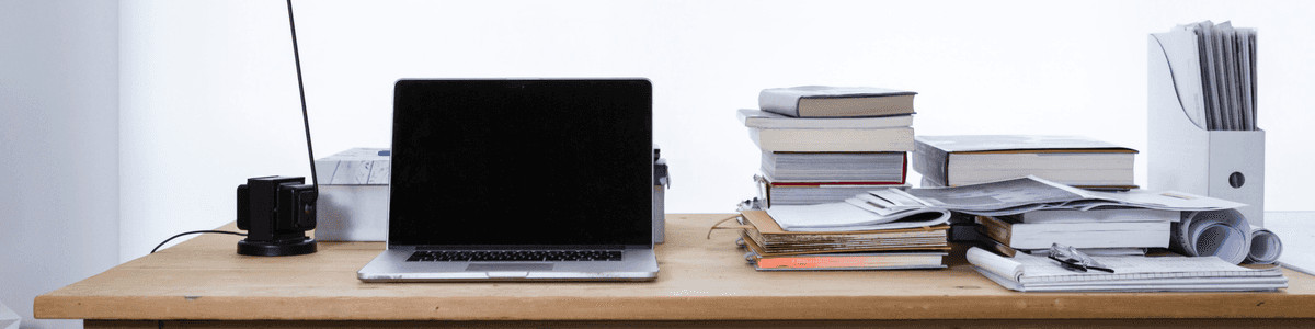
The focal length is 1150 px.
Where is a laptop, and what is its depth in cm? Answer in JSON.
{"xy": [519, 182], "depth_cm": 154.7}
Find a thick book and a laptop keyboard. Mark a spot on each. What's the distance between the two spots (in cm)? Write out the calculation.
Thick book: pixel (1024, 159), depth: about 160.2 cm
Laptop keyboard: pixel (514, 256), depth: about 147.1 cm
Difference in the image plane: about 70.1 cm
Depth difference = 160.2 - 147.1 = 13.1 cm
Total distance = sqrt(difference in the image plane^2 + depth difference^2) = sqrt(70.1^2 + 13.1^2) = 71.3 cm
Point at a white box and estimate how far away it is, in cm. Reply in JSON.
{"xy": [1191, 140], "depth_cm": 169.5}
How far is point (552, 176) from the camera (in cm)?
155.0
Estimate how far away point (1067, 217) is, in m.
1.440
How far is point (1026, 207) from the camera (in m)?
1.432
